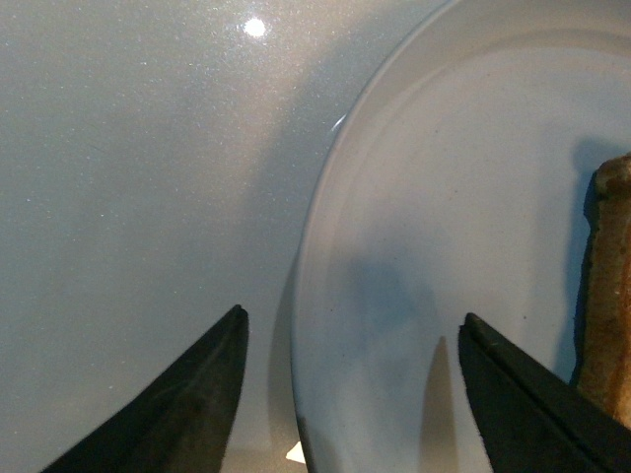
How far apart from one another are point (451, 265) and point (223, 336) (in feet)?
0.215

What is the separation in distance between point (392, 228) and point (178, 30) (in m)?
0.080

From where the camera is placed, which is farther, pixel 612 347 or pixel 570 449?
pixel 612 347

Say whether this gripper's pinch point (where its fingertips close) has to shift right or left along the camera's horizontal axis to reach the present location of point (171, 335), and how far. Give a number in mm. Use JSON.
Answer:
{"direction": "left", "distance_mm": 46}

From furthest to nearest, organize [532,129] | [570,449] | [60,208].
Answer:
[532,129] > [60,208] > [570,449]

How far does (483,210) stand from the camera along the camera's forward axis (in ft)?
0.375

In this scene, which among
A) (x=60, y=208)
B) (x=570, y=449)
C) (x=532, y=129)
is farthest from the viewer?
(x=532, y=129)

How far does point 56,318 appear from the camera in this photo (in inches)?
3.83

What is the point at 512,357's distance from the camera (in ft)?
0.266

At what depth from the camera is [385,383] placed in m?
0.106

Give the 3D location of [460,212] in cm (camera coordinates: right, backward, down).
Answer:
(4.2, -11.3, -0.8)

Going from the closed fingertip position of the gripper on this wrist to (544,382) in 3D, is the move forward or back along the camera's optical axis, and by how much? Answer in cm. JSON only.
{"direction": "back", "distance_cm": 2.8}

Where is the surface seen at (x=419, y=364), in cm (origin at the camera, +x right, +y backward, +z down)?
(2.9, -10.8, 3.4)

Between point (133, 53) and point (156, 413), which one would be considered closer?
point (156, 413)

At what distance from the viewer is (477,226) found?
0.373ft

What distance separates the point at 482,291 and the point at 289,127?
7.2 cm

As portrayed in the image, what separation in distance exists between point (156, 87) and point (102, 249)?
45 millimetres

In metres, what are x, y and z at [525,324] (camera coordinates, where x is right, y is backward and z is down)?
(0.062, -0.115, 0.024)

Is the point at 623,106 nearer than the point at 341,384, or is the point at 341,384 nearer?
the point at 341,384

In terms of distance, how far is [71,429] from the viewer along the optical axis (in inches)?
3.79

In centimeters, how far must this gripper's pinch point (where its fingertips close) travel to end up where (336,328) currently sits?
0.4

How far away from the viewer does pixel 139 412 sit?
65mm

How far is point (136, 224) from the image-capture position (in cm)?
10.2

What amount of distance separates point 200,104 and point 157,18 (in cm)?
2.6

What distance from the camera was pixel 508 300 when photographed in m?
0.114

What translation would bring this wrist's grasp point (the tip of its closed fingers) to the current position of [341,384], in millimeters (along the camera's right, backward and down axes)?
(-2, -1, 16)

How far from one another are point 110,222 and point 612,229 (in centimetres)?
13.9
